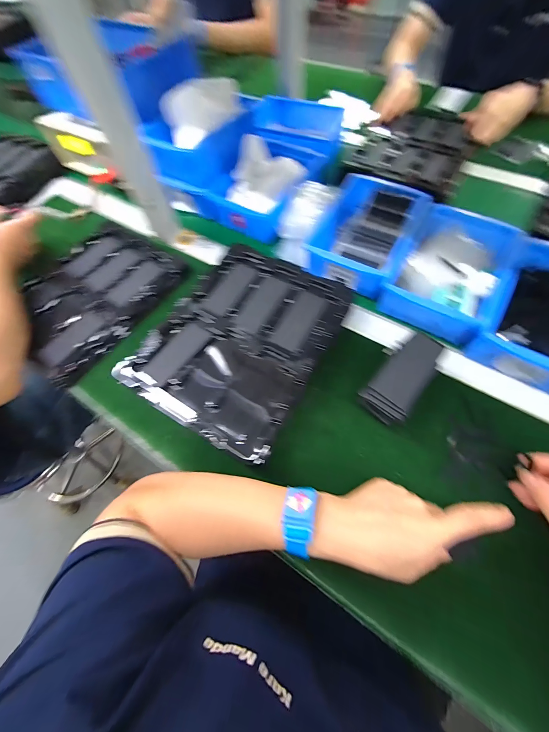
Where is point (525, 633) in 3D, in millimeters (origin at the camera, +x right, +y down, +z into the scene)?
(240, 256, 263)

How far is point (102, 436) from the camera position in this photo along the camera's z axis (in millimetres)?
1048

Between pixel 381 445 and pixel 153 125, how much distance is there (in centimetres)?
67.7

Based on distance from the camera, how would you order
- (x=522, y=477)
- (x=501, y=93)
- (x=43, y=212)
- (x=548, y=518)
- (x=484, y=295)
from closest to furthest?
1. (x=548, y=518)
2. (x=522, y=477)
3. (x=484, y=295)
4. (x=43, y=212)
5. (x=501, y=93)

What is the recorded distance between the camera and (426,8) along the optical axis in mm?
684

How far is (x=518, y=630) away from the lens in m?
0.265

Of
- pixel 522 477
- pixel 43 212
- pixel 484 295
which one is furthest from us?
pixel 43 212

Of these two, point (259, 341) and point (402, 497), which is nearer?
point (402, 497)

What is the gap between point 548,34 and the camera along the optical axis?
0.644 meters

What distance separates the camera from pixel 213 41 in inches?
34.93

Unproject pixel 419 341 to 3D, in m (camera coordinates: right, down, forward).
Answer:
(0.179, -0.030, 0.338)

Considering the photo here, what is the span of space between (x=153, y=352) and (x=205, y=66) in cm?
113.5

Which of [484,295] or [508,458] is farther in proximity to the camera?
[484,295]

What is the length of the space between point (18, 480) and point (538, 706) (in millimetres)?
940

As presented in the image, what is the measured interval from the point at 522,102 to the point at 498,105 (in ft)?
0.154

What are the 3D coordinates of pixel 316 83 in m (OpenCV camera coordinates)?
(0.107, -0.722, 0.700)

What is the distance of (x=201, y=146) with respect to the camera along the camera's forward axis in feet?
1.519

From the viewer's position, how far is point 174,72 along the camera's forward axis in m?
0.521

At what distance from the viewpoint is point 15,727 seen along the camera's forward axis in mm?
139

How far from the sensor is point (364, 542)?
238 millimetres

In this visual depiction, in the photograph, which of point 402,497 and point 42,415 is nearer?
point 402,497

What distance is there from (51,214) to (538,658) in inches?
35.50

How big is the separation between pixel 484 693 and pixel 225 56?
155.3 centimetres
